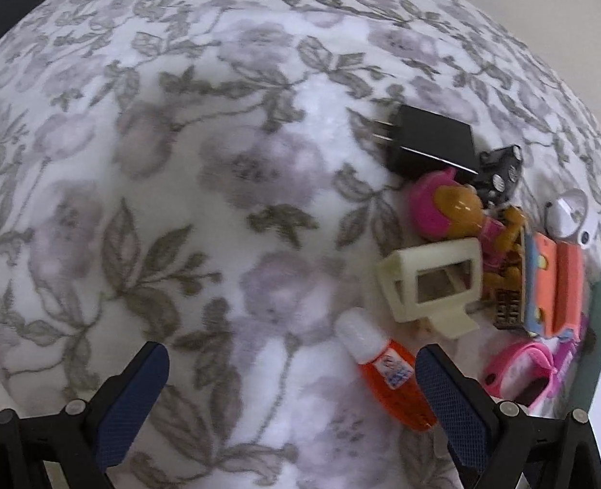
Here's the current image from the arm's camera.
In this image, the depth of point (412,430) is roughly 13.1 centimetres.
Measured point to point, point (478,349) and point (198,213) are 18.1 centimetres apart.
The camera sees point (198,213) at a depth of 15.0 centimetres.
Measured from the camera, point (380,79) is 19.6 centimetres away.
As far as I can tell, point (478,349) is 14.9 centimetres from the camera.
Looking through the camera, point (294,25) is about 20.5 centimetres away.
